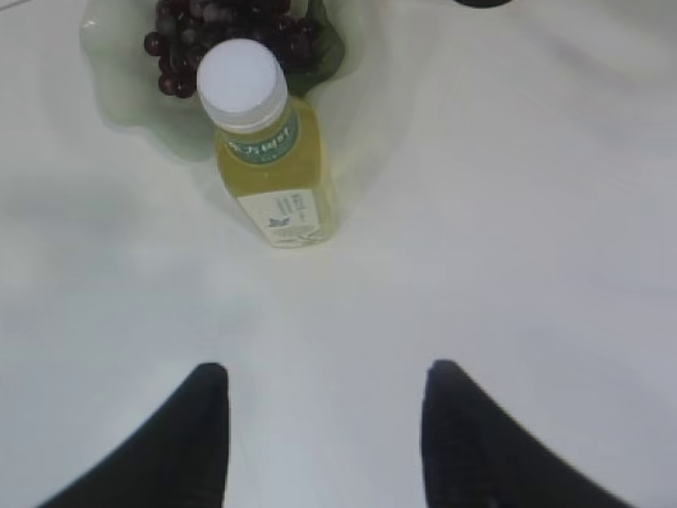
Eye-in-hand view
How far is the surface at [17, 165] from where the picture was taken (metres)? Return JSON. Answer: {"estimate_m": 0.510}
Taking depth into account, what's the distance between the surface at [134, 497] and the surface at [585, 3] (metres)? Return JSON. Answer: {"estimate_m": 0.534}
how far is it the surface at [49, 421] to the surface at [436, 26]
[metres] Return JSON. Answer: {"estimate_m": 0.426}
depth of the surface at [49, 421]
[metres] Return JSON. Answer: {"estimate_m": 0.456}
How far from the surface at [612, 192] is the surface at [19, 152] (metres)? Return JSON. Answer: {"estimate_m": 0.466}
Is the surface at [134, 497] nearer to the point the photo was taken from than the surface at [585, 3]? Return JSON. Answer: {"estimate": true}
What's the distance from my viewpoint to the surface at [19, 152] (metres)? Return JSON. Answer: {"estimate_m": 0.513}
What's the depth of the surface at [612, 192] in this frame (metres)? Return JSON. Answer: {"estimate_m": 0.466}
